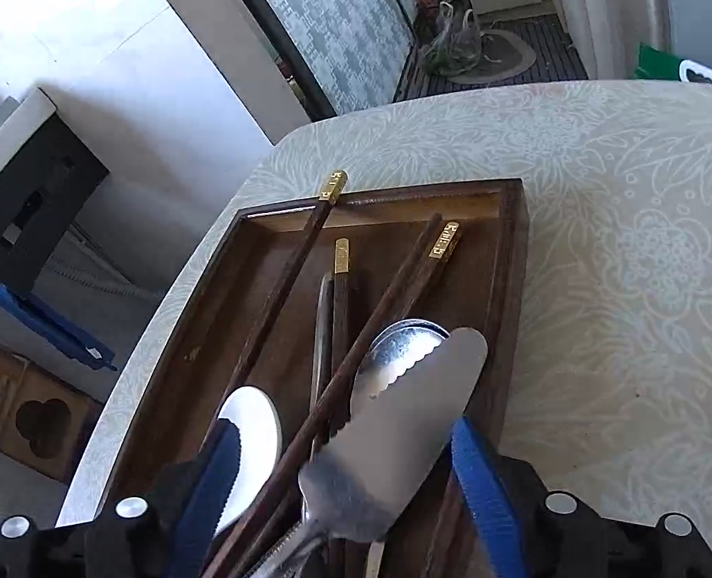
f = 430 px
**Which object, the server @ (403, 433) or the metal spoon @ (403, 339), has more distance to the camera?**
The metal spoon.

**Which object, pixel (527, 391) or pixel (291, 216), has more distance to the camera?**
Pixel (291, 216).

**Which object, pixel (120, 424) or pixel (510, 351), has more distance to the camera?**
Pixel (120, 424).

